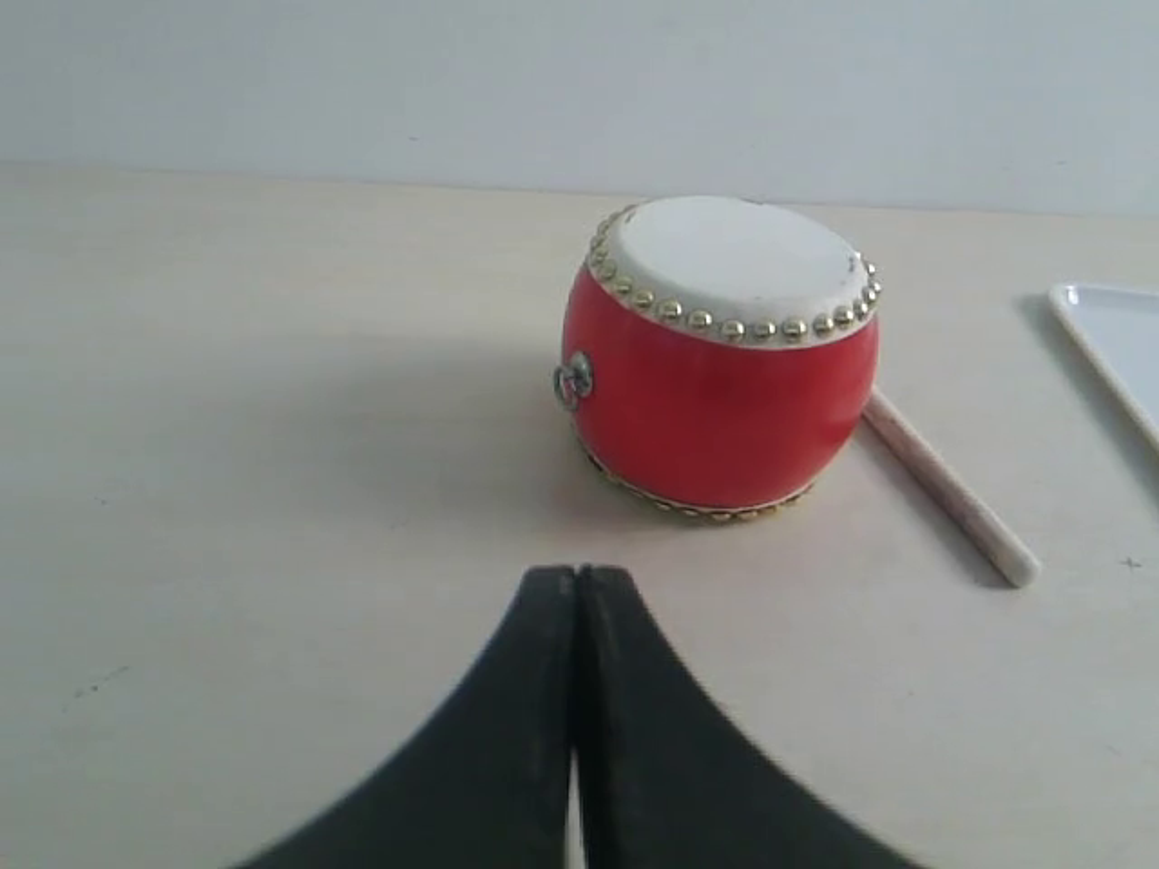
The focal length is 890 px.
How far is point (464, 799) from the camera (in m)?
0.07
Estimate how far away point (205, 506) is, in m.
0.38
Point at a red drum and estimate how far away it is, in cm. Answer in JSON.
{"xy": [714, 379], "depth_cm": 34.5}
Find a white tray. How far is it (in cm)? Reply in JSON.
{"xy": [1112, 321], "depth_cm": 59.7}
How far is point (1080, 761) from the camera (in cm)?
31.7
